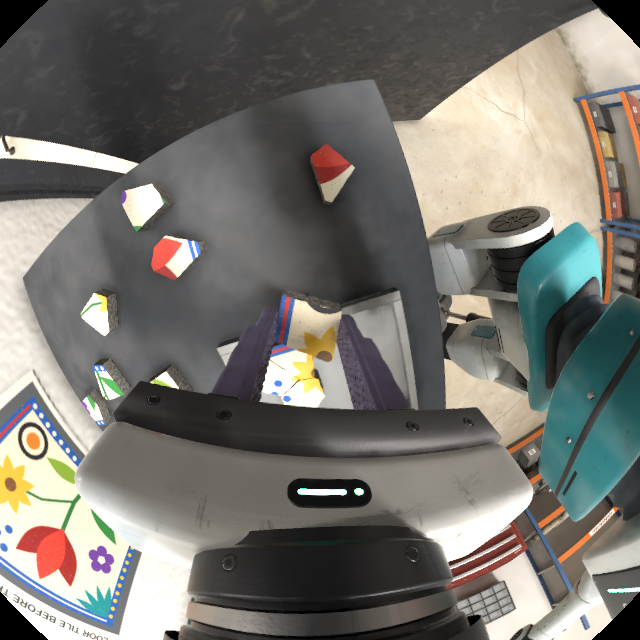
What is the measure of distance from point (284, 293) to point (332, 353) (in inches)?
2.52

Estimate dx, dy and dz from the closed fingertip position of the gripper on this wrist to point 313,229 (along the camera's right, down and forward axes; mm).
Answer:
(4, -90, 25)

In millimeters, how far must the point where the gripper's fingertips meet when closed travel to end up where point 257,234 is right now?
103

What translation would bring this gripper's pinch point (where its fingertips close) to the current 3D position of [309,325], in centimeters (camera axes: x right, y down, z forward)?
(0.2, 0.1, -0.7)

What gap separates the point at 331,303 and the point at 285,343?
51mm

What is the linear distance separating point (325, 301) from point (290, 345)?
1.84 inches

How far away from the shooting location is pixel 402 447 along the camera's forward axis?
0.064 m

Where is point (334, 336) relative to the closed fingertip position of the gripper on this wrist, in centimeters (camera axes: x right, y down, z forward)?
(2.2, 1.0, -0.2)

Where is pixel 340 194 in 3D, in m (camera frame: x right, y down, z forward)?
(0.020, -0.120, 0.222)

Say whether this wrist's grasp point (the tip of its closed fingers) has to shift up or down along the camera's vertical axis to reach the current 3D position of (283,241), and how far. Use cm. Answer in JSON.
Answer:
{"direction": "up", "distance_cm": 7.9}

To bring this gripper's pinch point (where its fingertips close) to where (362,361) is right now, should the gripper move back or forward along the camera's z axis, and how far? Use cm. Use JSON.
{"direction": "back", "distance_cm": 7.4}

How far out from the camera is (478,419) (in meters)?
0.076

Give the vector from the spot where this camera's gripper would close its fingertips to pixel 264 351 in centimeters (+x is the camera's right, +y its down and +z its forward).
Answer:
(-1.9, 1.4, -7.6)

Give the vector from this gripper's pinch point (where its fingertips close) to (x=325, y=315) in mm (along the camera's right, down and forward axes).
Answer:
(15, -7, -9)

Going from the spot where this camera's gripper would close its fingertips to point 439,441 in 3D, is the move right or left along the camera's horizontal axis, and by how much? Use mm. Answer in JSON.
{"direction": "right", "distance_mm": 47}

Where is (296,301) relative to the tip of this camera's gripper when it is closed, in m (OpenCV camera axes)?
(-0.008, -0.017, -0.014)

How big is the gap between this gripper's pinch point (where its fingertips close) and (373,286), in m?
0.090

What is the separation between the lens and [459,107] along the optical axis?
2.547 feet

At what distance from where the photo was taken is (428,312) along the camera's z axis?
271 mm

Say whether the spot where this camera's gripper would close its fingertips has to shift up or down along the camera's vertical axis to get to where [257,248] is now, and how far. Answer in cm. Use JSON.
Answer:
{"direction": "up", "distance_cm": 7.3}
